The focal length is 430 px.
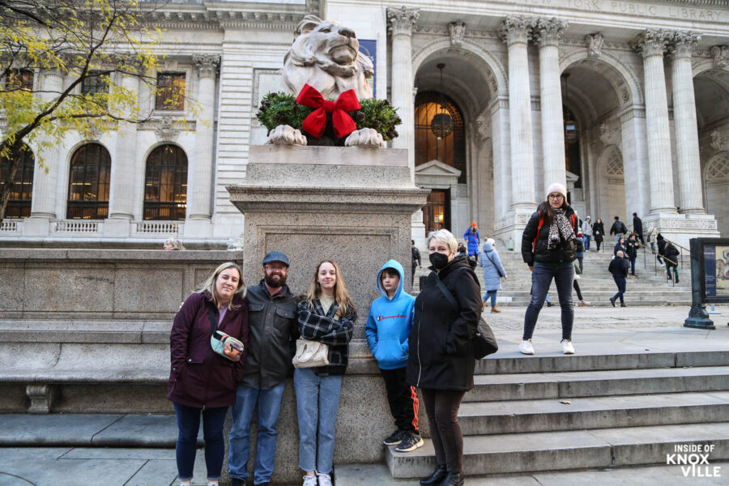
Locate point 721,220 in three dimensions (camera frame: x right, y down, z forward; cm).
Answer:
(2629, -164, 3139)

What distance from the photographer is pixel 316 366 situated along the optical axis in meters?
3.43

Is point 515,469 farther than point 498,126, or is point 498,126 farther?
point 498,126

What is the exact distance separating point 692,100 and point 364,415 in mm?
31449

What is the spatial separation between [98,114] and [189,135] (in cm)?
1778

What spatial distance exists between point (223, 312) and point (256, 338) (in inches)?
12.9

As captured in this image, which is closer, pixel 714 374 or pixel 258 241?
pixel 258 241

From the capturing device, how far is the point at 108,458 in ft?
12.7

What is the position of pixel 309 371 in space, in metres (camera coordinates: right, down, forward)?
(-0.45, 1.05, 3.47)

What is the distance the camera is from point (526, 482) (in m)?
3.38

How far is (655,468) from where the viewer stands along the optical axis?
11.8ft

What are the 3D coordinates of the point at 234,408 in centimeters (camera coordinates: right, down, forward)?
(-104, 132, 340)

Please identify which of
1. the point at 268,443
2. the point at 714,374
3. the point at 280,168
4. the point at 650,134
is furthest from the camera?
the point at 650,134

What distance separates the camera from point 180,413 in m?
3.18

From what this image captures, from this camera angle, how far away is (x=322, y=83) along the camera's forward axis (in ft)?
15.2

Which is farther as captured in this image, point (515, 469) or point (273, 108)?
point (273, 108)

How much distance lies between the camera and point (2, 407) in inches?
186

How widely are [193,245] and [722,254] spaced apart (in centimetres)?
2108

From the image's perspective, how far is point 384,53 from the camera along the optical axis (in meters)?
22.8

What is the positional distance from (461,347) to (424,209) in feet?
90.1

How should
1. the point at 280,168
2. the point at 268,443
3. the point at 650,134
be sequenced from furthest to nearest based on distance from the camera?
the point at 650,134
the point at 280,168
the point at 268,443

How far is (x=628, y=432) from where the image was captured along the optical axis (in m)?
3.95

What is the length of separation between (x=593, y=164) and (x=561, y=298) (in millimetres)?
30400
